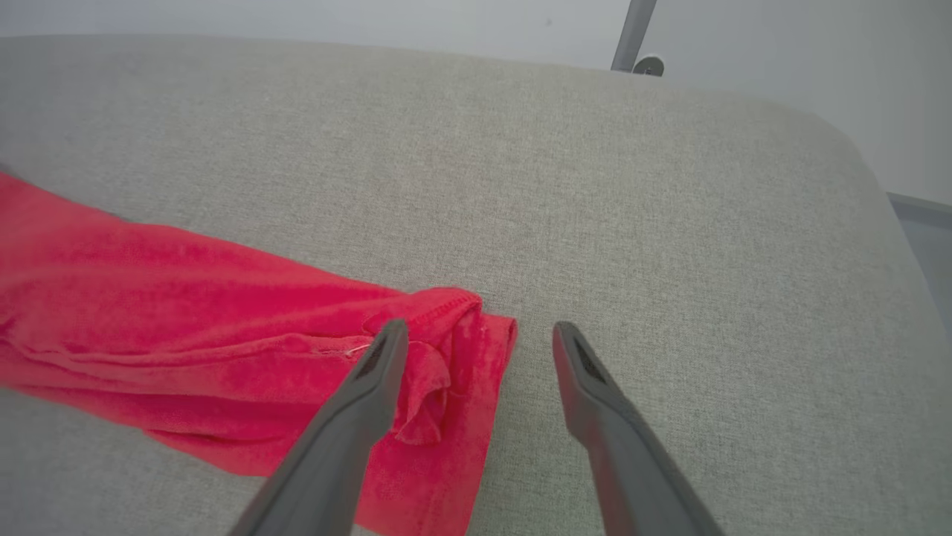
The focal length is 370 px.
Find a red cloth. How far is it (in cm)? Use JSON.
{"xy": [176, 332], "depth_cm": 18.1}
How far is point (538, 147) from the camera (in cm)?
27.5
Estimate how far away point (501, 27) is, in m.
0.512
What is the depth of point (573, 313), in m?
0.207
